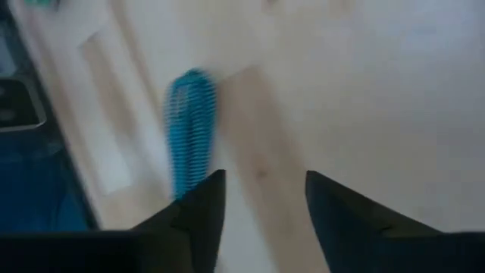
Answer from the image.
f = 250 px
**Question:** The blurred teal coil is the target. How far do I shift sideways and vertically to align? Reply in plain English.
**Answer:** 1.7 in left and 0.2 in up to line up with the blurred teal coil.

